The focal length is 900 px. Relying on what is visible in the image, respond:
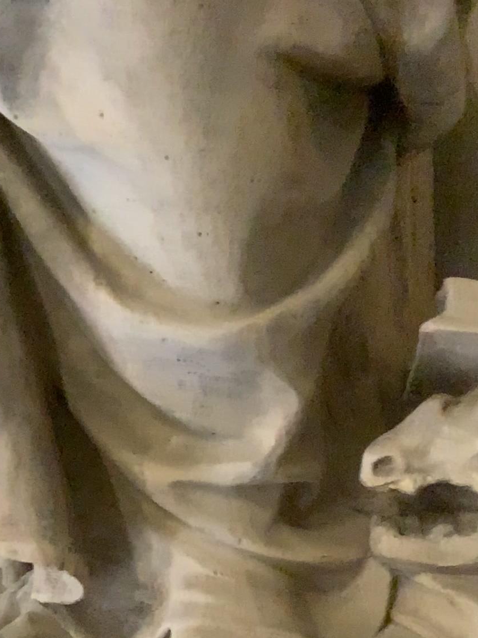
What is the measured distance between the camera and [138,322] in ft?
3.90

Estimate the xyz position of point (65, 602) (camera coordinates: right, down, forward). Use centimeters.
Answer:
(-26, 43, 133)

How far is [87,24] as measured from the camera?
1.06 m

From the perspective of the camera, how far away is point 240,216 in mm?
1147

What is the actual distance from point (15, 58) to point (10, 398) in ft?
1.46

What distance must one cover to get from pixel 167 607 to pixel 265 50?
0.79 meters

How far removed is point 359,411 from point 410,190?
477 millimetres

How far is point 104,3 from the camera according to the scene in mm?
1049

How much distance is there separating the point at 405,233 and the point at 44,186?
2.38 feet

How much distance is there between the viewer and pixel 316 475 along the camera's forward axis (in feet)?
4.51

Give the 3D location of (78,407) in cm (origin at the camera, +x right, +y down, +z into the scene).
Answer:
(-25, 14, 138)

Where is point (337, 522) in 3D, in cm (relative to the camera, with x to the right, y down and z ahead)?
(16, 32, 141)

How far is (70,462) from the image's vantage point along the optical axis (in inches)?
56.5

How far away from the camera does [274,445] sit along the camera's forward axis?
1259mm

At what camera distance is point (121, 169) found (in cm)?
114

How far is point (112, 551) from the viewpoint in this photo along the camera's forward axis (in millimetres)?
1423
